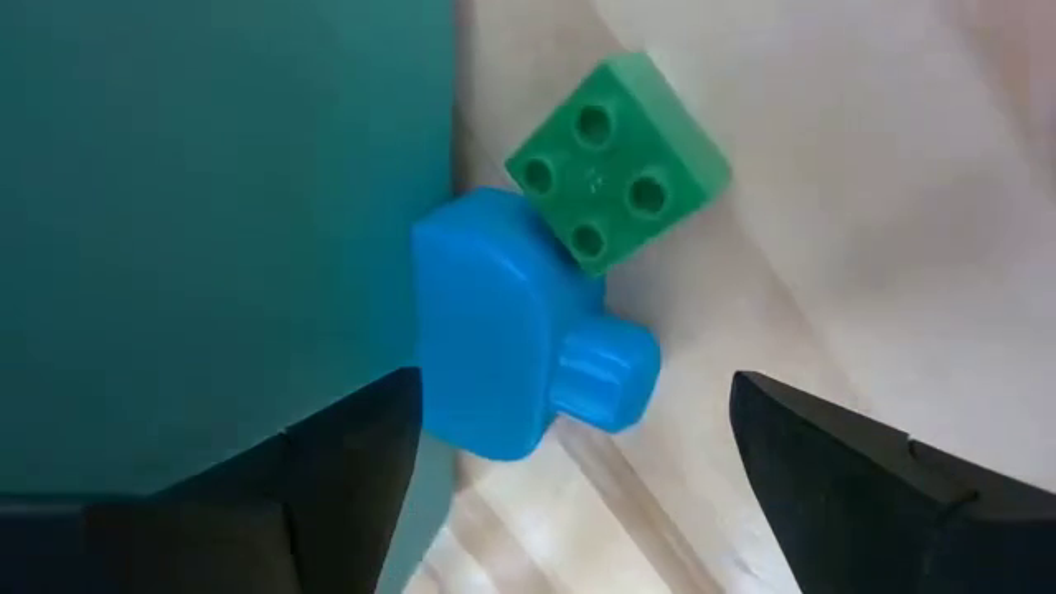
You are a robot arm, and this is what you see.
Operator: Before I do anything, I need to know how wide the small green brick at 617,167 is. Use a full sentence.
Robot: To grasp the small green brick at 617,167, the gripper must open about 35 mm.
Operator: Compute the depth of the small green brick at 617,167 in camera coordinates. Use a full sentence.
Robot: The distance between the lens and the small green brick at 617,167 is 103 mm.
